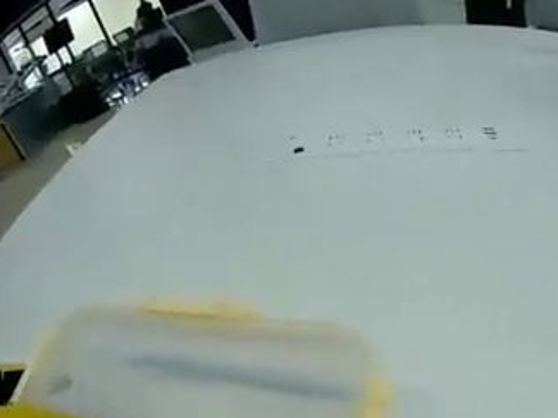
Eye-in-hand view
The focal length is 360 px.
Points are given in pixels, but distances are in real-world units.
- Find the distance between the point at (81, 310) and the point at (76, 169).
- Roughly 15.6 inches
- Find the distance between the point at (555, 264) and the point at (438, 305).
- Roughly 3.9 inches
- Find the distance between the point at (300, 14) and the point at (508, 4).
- Roughly 128.9 inches
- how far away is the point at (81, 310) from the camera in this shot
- Roughly 11.2 inches
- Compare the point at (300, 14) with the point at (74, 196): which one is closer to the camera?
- The point at (74, 196)
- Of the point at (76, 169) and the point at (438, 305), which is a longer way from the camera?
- The point at (76, 169)
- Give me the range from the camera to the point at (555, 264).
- Roughly 7.8 inches
